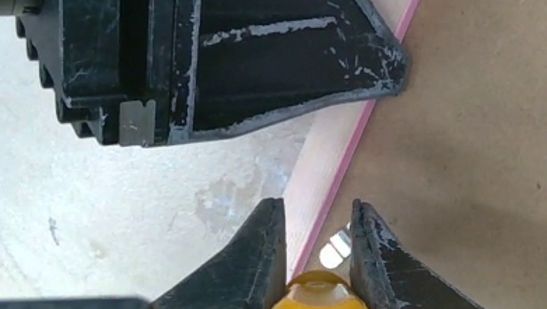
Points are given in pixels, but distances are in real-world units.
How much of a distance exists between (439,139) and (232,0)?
0.259 feet

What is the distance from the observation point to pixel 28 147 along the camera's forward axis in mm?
283

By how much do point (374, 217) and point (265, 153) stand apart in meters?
0.10

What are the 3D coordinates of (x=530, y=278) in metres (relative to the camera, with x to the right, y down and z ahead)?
(0.075, 0.036, 0.172)

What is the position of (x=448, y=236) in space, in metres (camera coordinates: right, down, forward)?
(0.053, 0.025, 0.183)

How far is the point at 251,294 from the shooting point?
0.09m

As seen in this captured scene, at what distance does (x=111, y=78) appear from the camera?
11.5 centimetres

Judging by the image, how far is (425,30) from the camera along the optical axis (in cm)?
18.0

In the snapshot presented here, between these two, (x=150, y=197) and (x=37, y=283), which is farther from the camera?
(x=37, y=283)

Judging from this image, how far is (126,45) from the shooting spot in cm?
12.4

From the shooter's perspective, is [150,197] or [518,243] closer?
[518,243]

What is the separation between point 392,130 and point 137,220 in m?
0.12

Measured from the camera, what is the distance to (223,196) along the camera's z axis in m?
0.23

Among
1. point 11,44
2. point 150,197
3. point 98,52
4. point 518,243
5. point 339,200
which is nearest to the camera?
point 98,52

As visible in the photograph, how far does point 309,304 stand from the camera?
0.09 meters

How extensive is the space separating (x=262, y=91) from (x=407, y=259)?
0.216 feet

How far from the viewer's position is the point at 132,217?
0.26 metres

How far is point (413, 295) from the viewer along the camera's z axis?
0.281ft

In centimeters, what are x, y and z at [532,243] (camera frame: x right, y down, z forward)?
(7.5, 2.6, 17.1)

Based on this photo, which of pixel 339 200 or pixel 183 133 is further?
pixel 339 200

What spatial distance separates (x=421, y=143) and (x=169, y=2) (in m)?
0.10

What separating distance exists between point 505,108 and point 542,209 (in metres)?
0.03

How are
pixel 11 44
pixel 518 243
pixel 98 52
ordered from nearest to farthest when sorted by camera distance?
pixel 98 52, pixel 518 243, pixel 11 44
